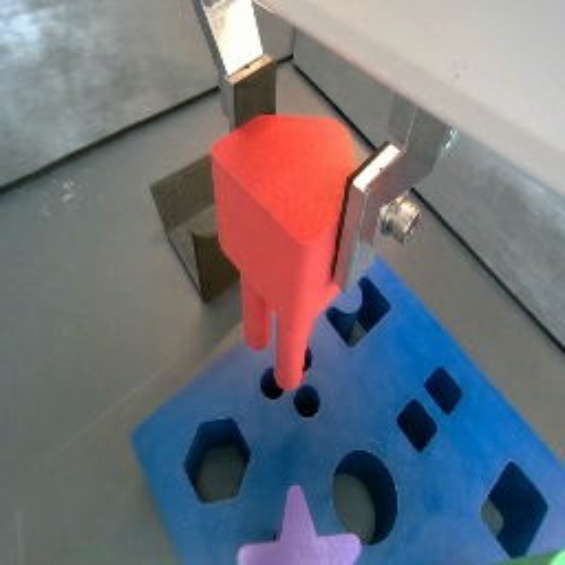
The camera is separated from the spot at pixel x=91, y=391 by 29.4 cm.
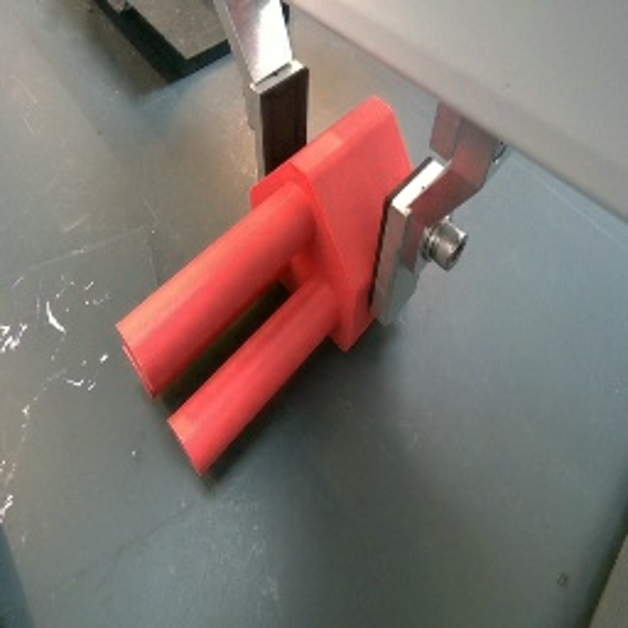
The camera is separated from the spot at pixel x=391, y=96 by 22.0 cm.
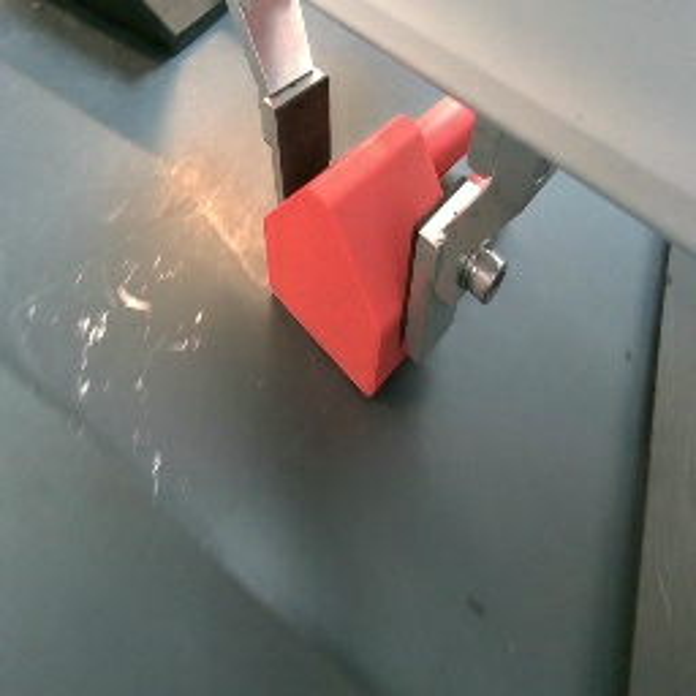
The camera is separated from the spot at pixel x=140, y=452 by 13.1 cm.
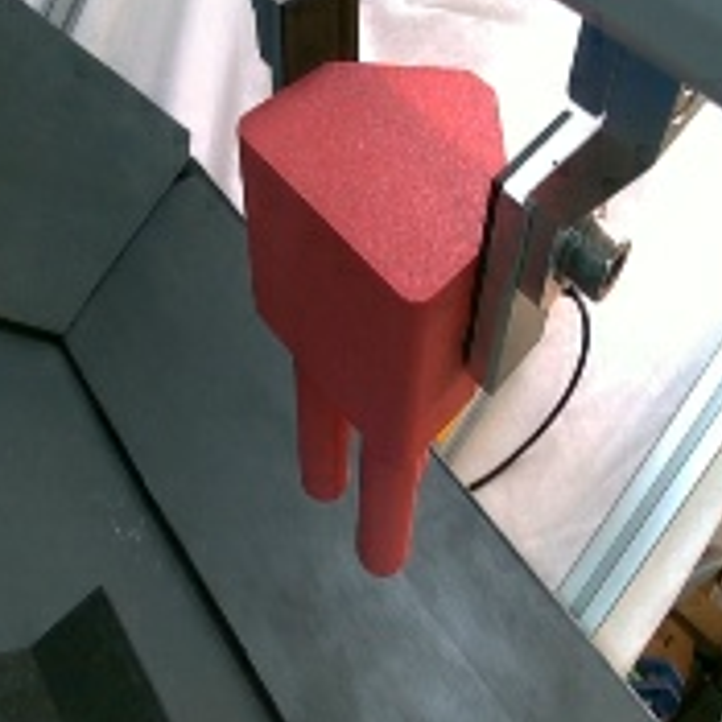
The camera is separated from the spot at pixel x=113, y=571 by 41.7 cm.
